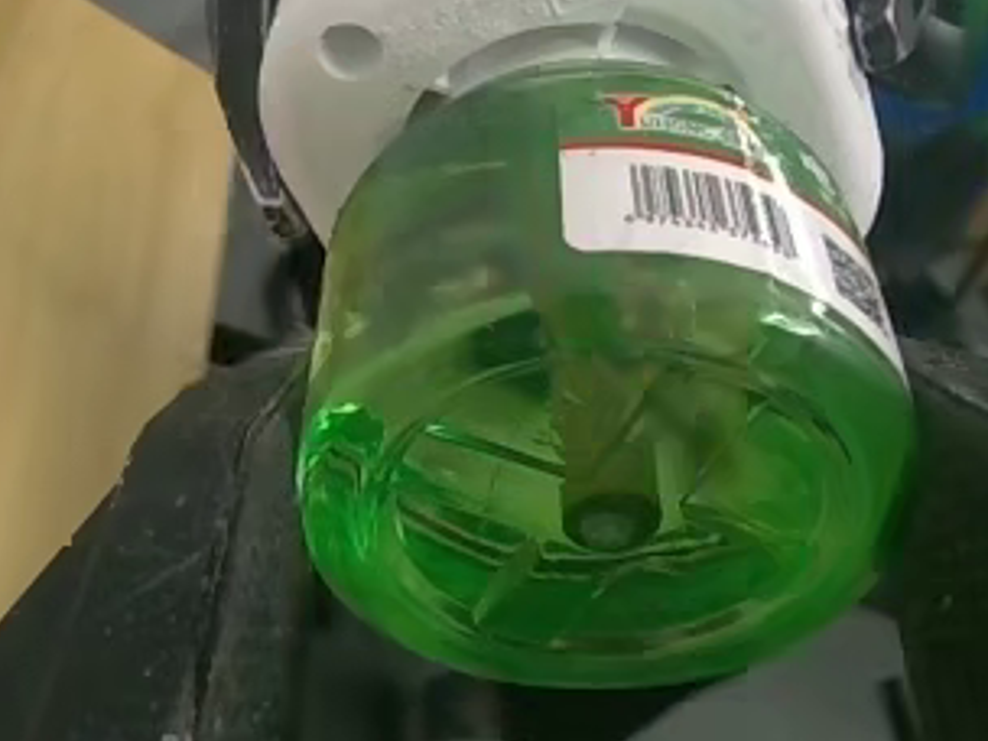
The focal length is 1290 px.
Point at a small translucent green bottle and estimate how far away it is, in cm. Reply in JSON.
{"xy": [606, 446], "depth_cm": 8.2}
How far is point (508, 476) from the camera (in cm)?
8.4
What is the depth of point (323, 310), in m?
0.093
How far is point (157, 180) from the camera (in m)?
0.504
